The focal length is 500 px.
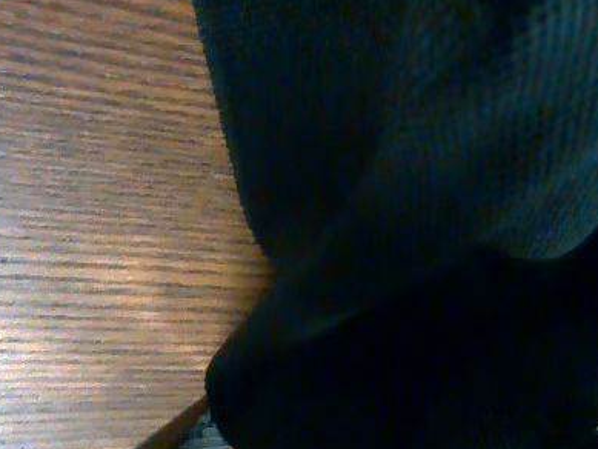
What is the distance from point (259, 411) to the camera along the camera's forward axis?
8.9 centimetres

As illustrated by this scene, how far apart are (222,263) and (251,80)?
0.032m

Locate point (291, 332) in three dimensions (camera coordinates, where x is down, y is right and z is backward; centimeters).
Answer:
(1.8, -0.1, -8.5)

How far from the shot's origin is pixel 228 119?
0.081m

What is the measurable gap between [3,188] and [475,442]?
0.269ft

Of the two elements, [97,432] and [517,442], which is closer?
[517,442]

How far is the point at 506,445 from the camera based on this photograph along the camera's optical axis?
74 mm

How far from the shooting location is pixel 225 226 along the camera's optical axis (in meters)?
0.088

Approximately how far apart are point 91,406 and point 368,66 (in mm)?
76

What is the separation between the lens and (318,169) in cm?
7.7

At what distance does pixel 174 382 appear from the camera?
9.6 centimetres

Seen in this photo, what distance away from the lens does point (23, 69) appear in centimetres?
7.7

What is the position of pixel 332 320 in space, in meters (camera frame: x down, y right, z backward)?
(0.016, 0.006, -0.082)

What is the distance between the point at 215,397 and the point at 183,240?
2.9cm

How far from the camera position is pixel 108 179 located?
83 mm

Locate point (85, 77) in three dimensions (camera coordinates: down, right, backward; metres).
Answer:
(-0.021, -0.030, -0.078)

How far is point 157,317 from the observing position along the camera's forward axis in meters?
0.092

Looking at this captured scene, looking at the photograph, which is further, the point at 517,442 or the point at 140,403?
the point at 140,403

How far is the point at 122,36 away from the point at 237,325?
0.051 meters
